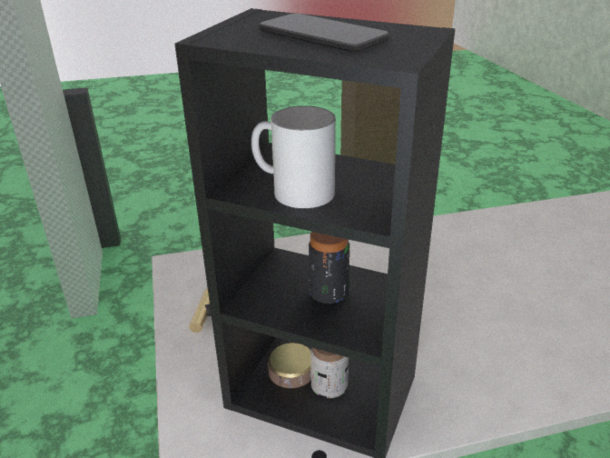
I want to know how far the jar located at 329,267 is from the camera.
Options: 62.2 cm | 88.8 cm
=> 88.8 cm
I want to know how far the phone located at 325,32 is from the camera.
Options: 71.1 cm | 38.4 cm
=> 71.1 cm
I want to know how far the mug located at 300,154 is from the camera.
Options: 41.7 cm | 74.0 cm
=> 74.0 cm
